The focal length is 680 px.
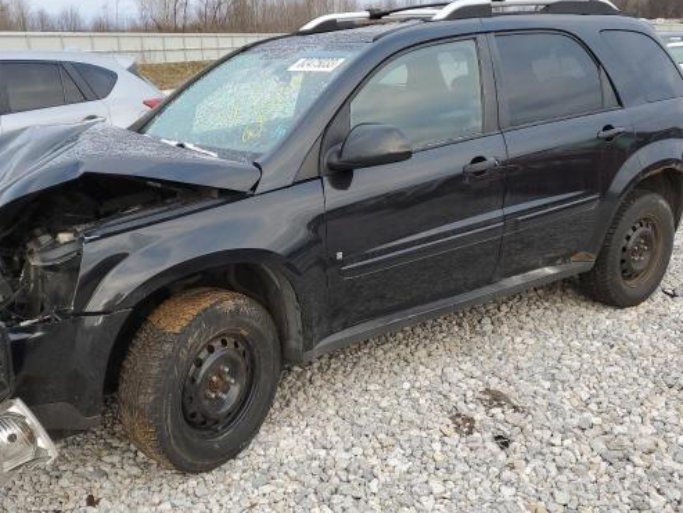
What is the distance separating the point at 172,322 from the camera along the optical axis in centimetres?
265

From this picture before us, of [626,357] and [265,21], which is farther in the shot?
[265,21]

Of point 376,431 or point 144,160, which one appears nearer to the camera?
point 144,160

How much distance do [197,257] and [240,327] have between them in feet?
1.24

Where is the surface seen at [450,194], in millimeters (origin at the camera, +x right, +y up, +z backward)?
(537, 303, -3387)

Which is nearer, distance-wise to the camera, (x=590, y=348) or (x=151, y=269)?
(x=151, y=269)

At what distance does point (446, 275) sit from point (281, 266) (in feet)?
3.33

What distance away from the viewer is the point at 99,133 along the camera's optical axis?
3.24m

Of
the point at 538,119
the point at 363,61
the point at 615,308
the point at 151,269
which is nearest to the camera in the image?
the point at 151,269

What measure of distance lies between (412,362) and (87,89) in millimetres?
4401

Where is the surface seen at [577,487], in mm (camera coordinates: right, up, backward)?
(981, -963, -2872)

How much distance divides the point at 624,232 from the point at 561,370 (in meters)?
1.07

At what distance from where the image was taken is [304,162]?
9.73ft

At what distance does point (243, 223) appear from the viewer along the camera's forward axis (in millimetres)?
2765

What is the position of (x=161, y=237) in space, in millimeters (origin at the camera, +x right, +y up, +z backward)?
(-695, 72, -2590)

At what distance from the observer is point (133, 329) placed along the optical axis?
2.80 meters

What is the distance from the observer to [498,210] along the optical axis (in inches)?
142

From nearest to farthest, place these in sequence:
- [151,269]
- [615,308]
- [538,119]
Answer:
[151,269] < [538,119] < [615,308]

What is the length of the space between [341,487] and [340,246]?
1043 millimetres

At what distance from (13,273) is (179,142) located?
1.11m

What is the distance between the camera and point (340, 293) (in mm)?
3140

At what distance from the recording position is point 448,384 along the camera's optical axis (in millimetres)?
3666

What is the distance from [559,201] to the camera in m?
3.89
